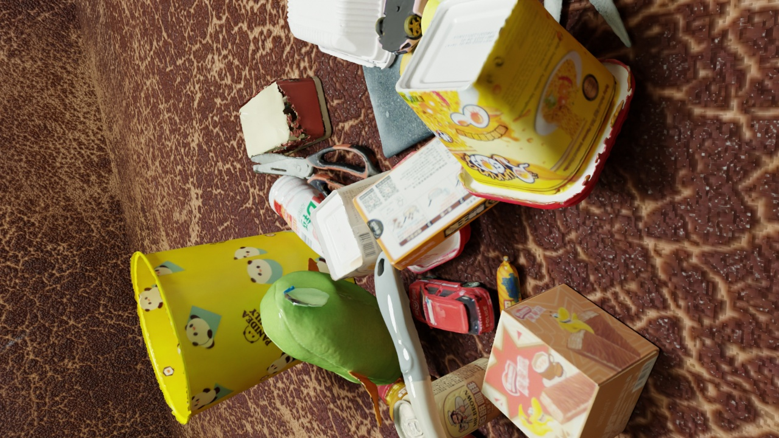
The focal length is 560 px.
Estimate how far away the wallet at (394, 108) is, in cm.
59.3
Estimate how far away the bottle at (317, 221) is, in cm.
75.3
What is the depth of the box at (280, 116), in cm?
78.3
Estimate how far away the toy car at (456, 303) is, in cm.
58.5
